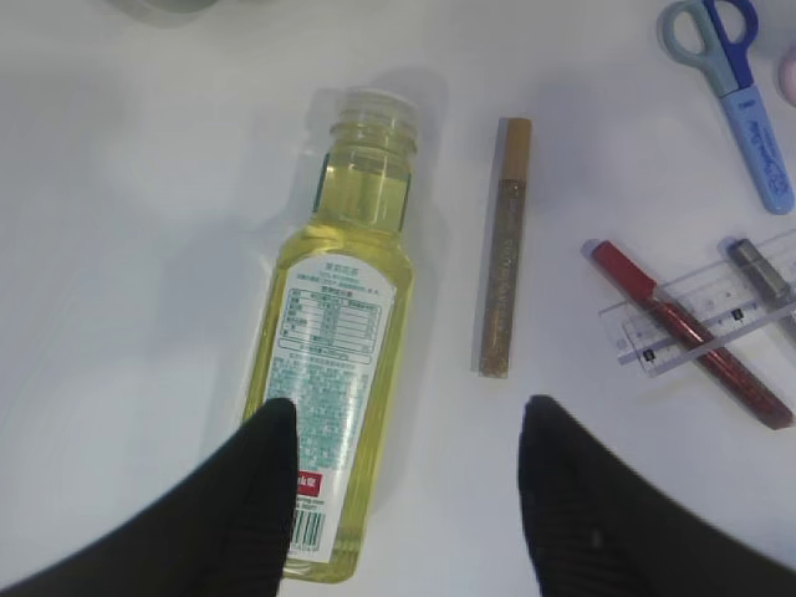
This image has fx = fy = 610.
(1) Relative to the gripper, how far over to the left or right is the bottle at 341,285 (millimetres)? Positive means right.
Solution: -26
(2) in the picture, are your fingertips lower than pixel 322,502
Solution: no
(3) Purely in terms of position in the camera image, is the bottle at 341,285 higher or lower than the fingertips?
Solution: higher
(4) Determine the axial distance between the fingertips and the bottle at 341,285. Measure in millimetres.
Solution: 126
